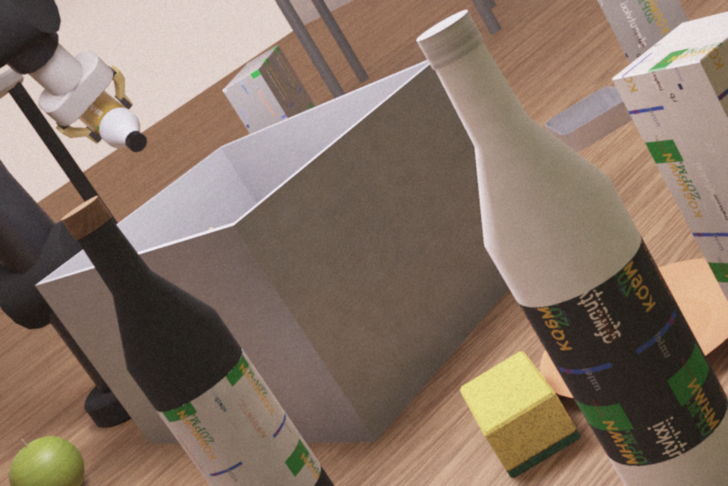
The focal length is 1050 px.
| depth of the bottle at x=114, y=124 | 1.57 m. |
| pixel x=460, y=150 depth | 0.99 m. |
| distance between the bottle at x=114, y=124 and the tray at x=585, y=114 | 0.69 m. |
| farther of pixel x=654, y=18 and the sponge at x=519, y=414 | Pixel x=654, y=18. |
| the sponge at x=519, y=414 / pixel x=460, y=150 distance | 0.35 m. |
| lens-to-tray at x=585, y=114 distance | 1.35 m. |
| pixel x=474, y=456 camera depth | 0.77 m. |
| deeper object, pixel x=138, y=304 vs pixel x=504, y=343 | Pixel x=504, y=343. |
